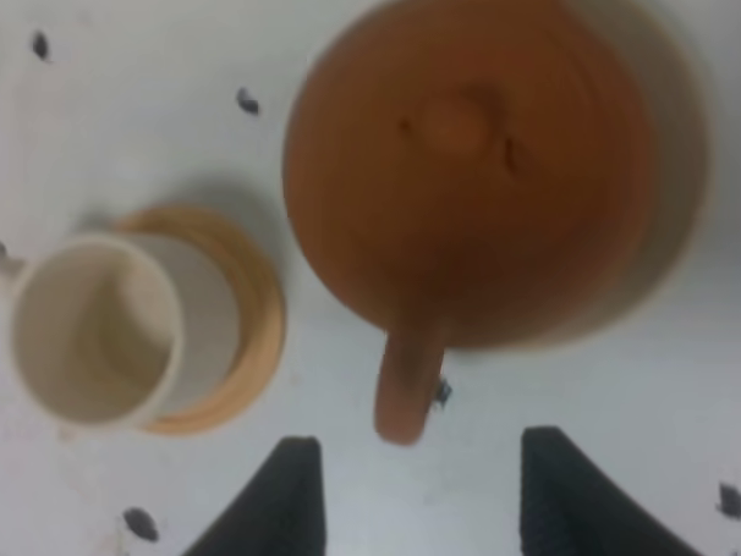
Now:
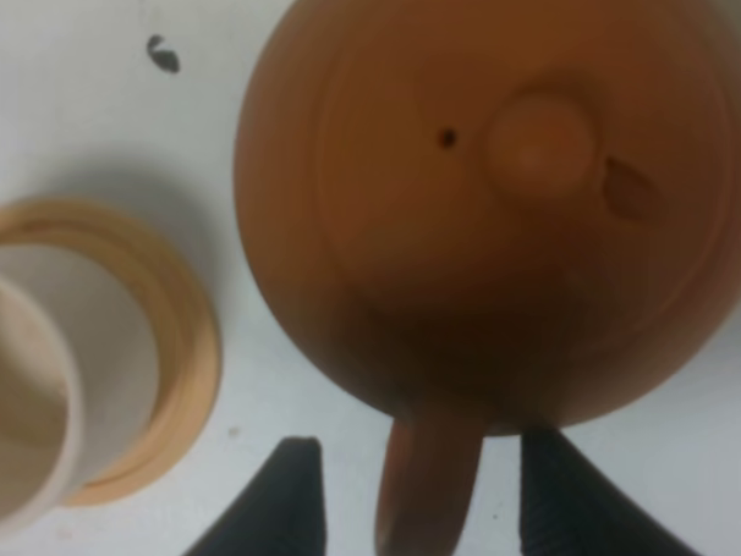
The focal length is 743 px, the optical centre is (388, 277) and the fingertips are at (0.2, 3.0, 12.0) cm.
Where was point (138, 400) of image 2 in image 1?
[223, 345]
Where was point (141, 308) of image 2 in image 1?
[228, 283]
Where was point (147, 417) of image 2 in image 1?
[230, 364]
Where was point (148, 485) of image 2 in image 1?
[229, 423]
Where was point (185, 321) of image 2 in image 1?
[259, 295]
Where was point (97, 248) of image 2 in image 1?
[200, 240]
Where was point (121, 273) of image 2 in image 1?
[216, 258]
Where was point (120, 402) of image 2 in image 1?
[210, 342]
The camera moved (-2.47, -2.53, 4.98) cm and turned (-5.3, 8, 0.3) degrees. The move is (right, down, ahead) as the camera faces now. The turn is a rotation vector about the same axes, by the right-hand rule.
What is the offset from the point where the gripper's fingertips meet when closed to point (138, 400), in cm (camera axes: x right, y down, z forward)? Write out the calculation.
Same point in image 1: (223, 345)
Lens distortion: small
Corrected for the turn = (223, 345) rotated by (5.3, -8, -0.3) degrees = (111, 279)
Shift in y = 279 - 400 = -121 px
Pixels from centre = 279 - 277 = 2 px
Depth = (focal length * move down - pixels from centre * move ahead) / shift = (743 * (-2.53) - 2 * 4.98) / (-121) = (-1879.79 - 9.96) / (-121) = -1889.75 / (-121) = 15.6 cm
Right of the camera = (x - centre x) * depth / focal length = (138 - 388) * 15.6 / 743 = -5.2 cm
Down from the camera = (y - centre y) * depth / focal length = (400 - 277) * 15.6 / 743 = 2.6 cm
From the fingertips = (right, down, depth) - fingertips = (-5.2, 2.6, 15.6) - (0.2, 3.0, 12.0) = (-5.4, -0.4, 3.6) cm
If I closed now, would that point be between the fingertips? no
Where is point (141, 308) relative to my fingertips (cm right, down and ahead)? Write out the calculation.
Same point in image 1: (228, 283)
Lens distortion: small
Corrected for the turn = (228, 283) rotated by (5.3, -8, -0.3) degrees = (114, 214)
Shift in y = 214 - 308 = -94 px
Pixels from centre = 214 - 277 = -63 px
Depth = (focal length * move down - pixels from centre * move ahead) / shift = (743 * (-2.53) - (-63) * 4.98) / (-94) = (-1879.79 - (-313.74)) / (-94) = -1566.05 / (-94) = 16.7 cm
Right of the camera = (x - centre x) * depth / focal length = (141 - 388) * 16.7 / 743 = -5.6 cm
Down from the camera = (y - centre y) * depth / focal length = (308 - 277) * 16.7 / 743 = 0.7 cm
From the fingertips = (right, down, depth) - fingertips = (-5.6, 0.7, 16.7) - (0.2, 3.0, 12.0) = (-5.8, -2.3, 4.7) cm
If I closed now, would that point be between the fingertips? no
